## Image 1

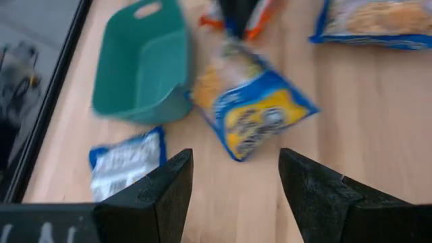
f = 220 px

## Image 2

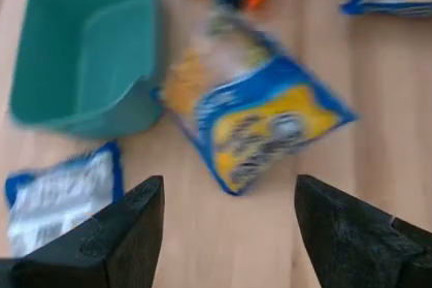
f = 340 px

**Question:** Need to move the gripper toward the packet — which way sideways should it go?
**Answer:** left

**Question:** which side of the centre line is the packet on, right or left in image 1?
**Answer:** left

